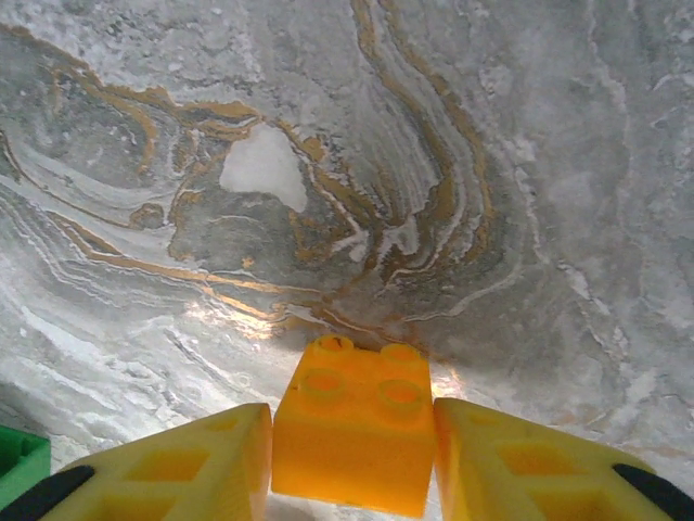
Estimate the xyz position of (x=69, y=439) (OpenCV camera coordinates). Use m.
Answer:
(-0.088, 0.056, 0.133)

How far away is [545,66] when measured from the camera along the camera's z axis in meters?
0.085

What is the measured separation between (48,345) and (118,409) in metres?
0.028

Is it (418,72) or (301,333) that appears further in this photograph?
(301,333)

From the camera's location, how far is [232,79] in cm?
9.4

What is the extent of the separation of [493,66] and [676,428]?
98mm

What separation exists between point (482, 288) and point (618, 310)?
0.032 m

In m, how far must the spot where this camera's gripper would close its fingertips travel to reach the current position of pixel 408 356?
0.021

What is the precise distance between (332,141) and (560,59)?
0.049 metres

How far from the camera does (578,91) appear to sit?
0.281 feet

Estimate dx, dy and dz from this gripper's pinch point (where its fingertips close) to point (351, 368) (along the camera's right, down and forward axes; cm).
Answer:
(0.0, -1.1, 0.5)

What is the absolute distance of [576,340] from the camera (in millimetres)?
101

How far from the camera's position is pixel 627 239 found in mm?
93

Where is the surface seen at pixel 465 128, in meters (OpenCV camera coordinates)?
(0.025, -0.028, 0.091)

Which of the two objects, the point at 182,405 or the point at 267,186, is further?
the point at 182,405

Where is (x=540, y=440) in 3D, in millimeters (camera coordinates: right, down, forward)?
(32, 30, 71)

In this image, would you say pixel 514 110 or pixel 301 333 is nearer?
pixel 514 110

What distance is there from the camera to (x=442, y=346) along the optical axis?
0.106 meters

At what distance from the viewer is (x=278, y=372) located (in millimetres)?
115

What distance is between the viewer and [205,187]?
10.2cm

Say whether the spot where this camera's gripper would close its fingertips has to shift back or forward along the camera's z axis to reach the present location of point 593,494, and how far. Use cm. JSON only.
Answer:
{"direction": "back", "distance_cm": 3.6}

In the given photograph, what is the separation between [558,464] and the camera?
6.8cm

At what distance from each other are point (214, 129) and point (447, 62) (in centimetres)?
5.4

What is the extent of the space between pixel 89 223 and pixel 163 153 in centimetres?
2.9

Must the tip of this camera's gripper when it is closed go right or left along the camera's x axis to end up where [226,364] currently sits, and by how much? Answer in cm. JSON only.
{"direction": "left", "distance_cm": 3.5}
